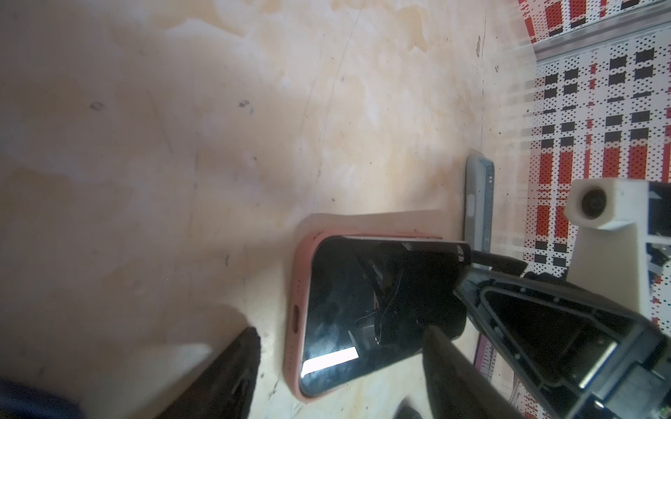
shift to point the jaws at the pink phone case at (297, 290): left 1.8 cm, up 0.8 cm
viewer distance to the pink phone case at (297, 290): 10.7 cm
